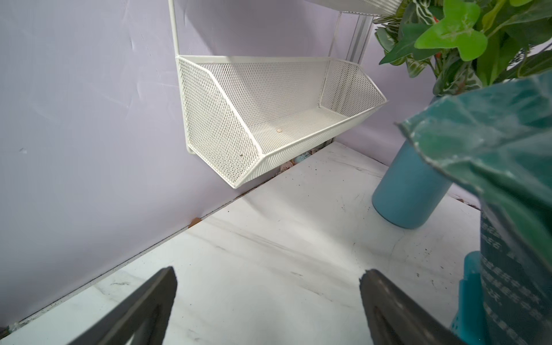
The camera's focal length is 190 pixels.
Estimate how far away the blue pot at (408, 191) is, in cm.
32.3
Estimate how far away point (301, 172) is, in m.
0.466
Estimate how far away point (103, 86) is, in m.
0.198
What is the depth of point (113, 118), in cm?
21.7
